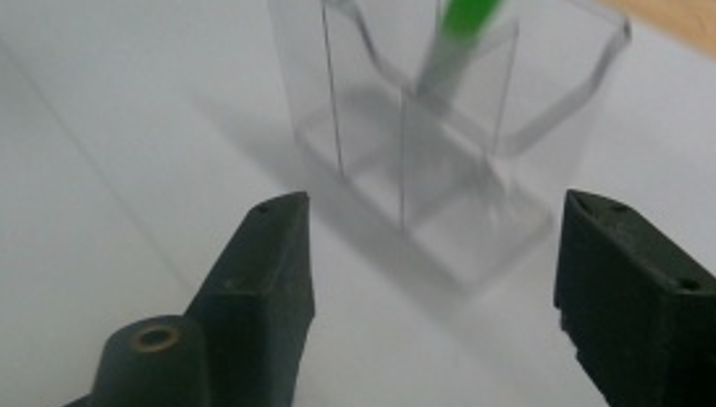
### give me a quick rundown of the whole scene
A clear, divided plastic holder stands ahead of two dark gripper fingers, with a blurry item that has a bright green part inside it. The surface around it is white and mostly empty. A strip of tan, wood-like material shows in the top right corner.

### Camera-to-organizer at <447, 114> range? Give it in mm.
185

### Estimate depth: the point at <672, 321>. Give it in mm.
68

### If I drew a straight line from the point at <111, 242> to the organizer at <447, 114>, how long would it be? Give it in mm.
162

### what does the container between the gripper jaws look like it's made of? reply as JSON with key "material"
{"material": "clear plastic"}

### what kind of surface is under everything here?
It's a plain, white, smooth-looking surface.

